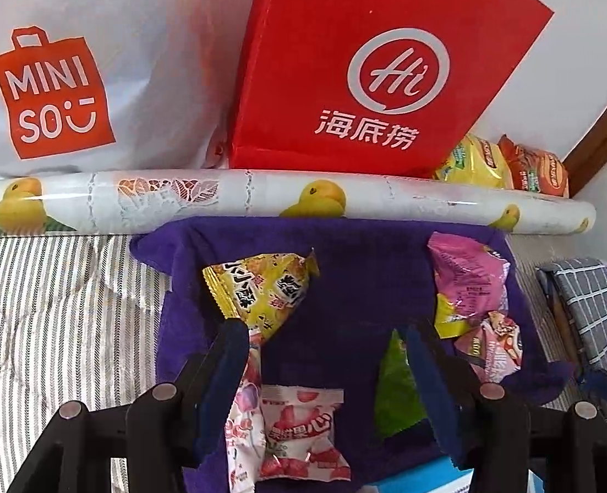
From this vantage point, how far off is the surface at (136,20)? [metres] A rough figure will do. 0.14 m
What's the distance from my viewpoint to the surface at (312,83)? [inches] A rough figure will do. 9 in
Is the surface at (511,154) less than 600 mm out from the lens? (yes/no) yes
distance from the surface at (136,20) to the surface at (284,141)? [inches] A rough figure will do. 7 in
